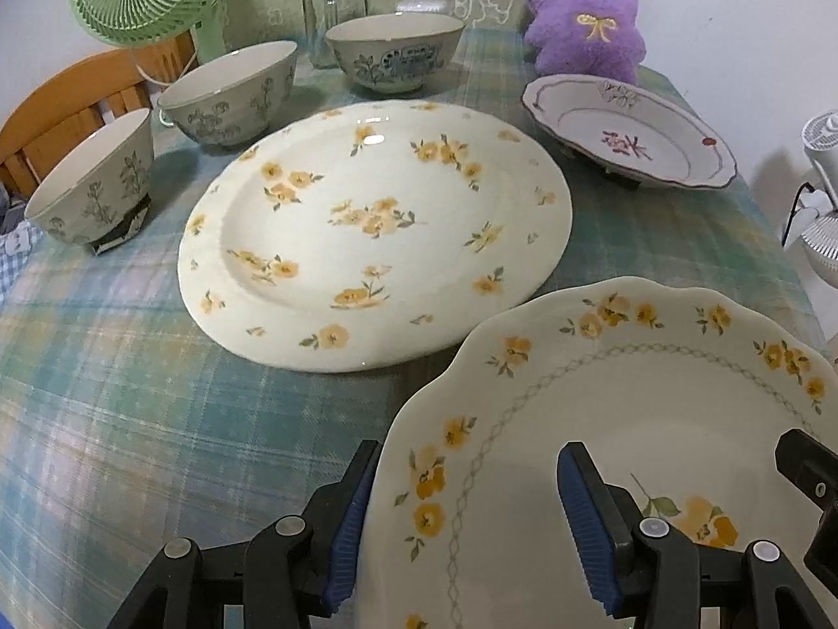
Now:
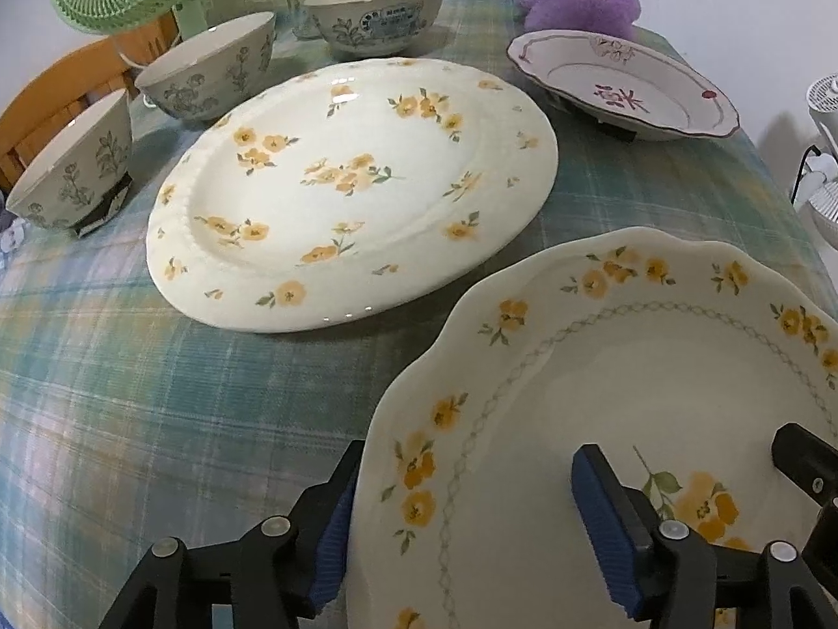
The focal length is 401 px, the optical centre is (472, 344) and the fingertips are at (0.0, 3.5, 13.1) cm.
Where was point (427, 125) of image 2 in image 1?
[448, 171]
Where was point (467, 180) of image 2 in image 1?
[488, 231]
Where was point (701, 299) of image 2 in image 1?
[688, 340]
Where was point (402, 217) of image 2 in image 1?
[428, 265]
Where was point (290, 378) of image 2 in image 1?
[323, 411]
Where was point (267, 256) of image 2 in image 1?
[299, 295]
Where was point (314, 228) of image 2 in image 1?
[343, 269]
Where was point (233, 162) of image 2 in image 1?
[260, 196]
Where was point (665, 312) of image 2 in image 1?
[655, 353]
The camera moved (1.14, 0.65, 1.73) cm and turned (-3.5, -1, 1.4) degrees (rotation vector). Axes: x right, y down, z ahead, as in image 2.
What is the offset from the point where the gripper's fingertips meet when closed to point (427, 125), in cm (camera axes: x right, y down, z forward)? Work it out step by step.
In image 1: (448, 171)
Lens distortion: too large to triangulate
Depth ≈ 19.9 cm
Right of the camera ≈ -2.5 cm
Down from the camera ≈ -12.2 cm
From the fingertips = (right, down, depth) - fingertips = (-2.5, -12.2, 19.9) - (0.0, 3.5, 13.1) = (-2.5, -15.7, 6.8) cm
Between the fingers? no
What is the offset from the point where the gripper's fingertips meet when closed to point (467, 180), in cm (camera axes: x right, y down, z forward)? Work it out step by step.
In image 1: (488, 231)
Lens distortion: small
Corrected for the turn = (488, 231) rotated by (3.5, 1, -1.4) degrees = (492, 204)
Disparity in x = 492 - 467 = 25 px
Pixels from centre = 492 - 472 = 20 px
Depth = (focal length · move right - pixels from centre · move ahead) / disparity = (401 · 1.14 - 20 · 1.73) / 25 = (457.14 - 34.6) / 25 = 422.54 / 25 = 16.9 cm
Right of the camera ≈ -0.2 cm
Down from the camera ≈ -7.3 cm
From the fingertips = (right, down, depth) - fingertips = (-0.2, -7.3, 16.9) - (0.0, 3.5, 13.1) = (-0.2, -10.8, 3.8) cm
Between the fingers? no
